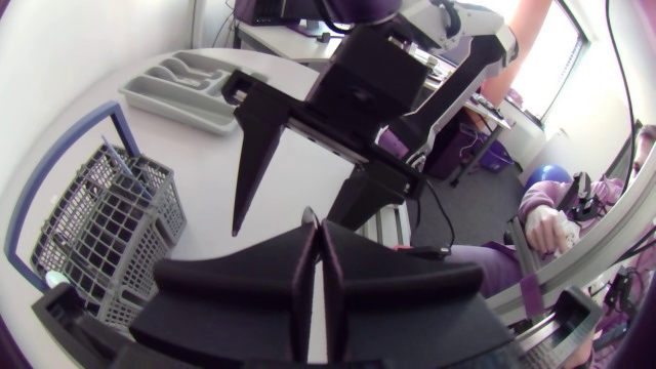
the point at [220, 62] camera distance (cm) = 61.5
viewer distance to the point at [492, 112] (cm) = 137.7
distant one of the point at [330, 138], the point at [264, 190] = point at [264, 190]
